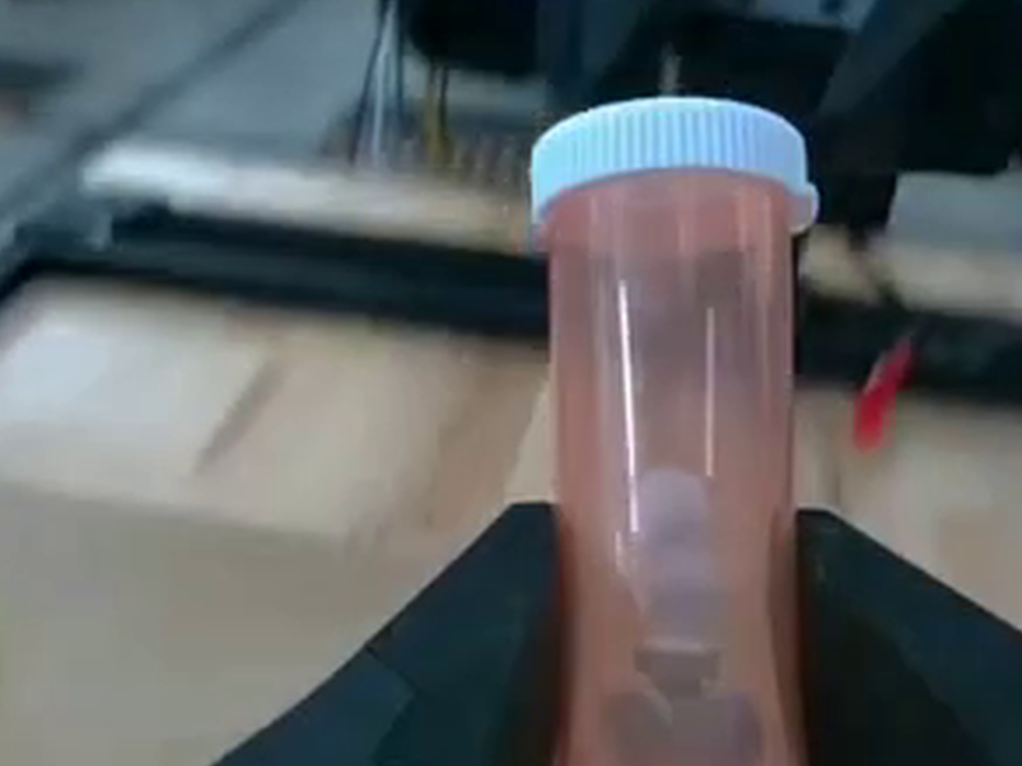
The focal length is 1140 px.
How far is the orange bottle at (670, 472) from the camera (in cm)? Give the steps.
True span ~ 2.0 cm
Endpoints: (558, 472), (792, 472)
Span in the image = 792 - 558 = 234 px
Distance = focal length * true span / span in the image = 1140 * 2.0 / 234 = 9.7 cm
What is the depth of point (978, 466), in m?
0.509
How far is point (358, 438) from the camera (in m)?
0.490
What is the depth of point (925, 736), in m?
0.071
